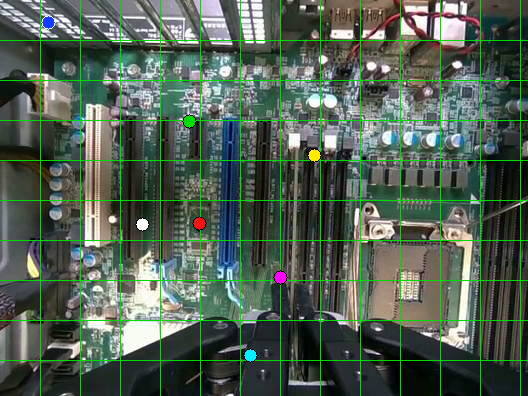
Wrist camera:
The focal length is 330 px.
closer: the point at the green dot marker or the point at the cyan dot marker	the point at the cyan dot marker
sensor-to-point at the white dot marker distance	205 mm
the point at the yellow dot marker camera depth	190 mm
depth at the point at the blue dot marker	170 mm
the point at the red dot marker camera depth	206 mm
